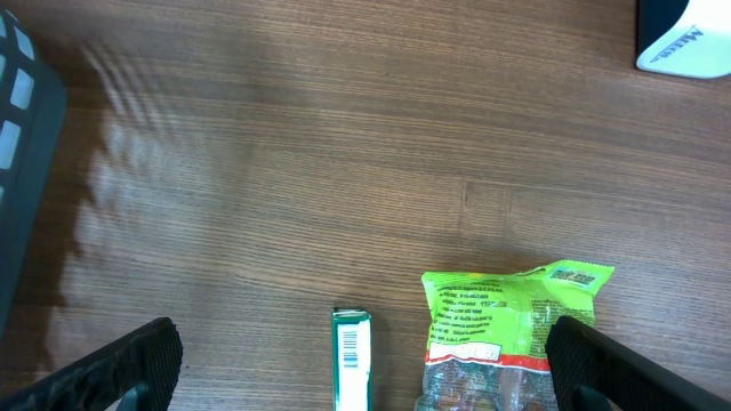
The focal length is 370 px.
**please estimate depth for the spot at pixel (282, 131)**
Estimated at 278 mm.

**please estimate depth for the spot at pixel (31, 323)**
Estimated at 245 mm.

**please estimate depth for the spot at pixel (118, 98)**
Estimated at 268 mm.

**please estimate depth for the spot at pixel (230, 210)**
Estimated at 266 mm.

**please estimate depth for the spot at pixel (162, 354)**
Estimated at 87 mm.

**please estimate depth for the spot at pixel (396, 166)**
Estimated at 283 mm.

